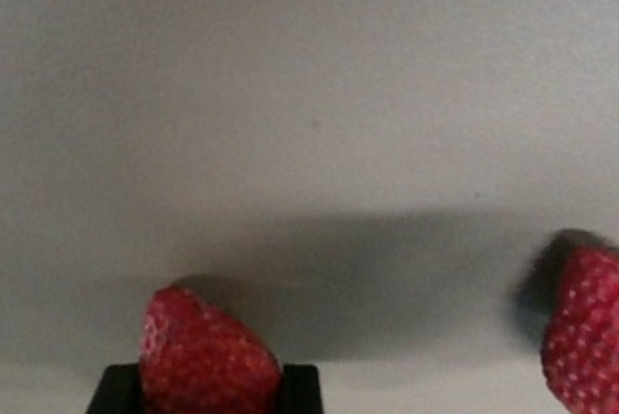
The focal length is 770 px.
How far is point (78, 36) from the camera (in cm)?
12.4
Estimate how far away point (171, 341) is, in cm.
14.6
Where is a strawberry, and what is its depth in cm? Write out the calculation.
Pixel: (204, 381)
Opposite edges: (141, 383), (281, 383)
Size in the image = 281 − 141 = 140 px
Physical size ≈ 2.7 cm
Distance = focal length × physical size / size in the image = 770 × 2.7 / 140 = 14.8 cm
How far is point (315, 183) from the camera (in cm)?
13.9
